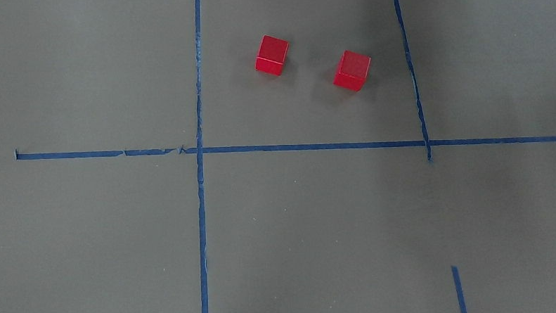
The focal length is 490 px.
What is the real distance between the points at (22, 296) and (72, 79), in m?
0.36
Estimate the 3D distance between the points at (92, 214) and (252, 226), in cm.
26.0
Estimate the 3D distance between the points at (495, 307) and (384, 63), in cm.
44.0
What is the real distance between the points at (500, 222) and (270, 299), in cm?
40.7
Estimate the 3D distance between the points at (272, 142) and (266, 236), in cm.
16.0
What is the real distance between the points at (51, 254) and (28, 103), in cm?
26.4
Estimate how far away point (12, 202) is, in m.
0.79
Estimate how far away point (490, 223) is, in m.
0.81
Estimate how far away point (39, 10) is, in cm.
93.3
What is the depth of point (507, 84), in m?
0.92
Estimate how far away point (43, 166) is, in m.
0.81
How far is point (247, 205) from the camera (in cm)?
80.2
